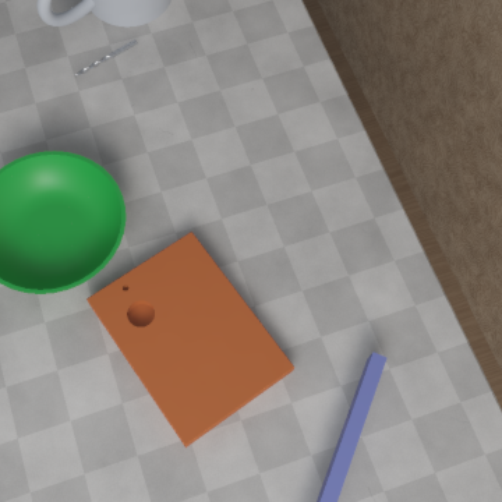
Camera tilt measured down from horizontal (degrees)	68 deg
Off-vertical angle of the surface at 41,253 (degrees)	90 deg
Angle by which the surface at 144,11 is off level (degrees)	84 deg
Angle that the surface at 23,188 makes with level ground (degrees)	43 deg
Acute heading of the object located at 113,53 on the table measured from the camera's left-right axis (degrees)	36 deg
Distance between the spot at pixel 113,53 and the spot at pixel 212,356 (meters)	0.25 m
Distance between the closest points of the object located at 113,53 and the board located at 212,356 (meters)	0.16 m
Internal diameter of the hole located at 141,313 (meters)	0.02 m
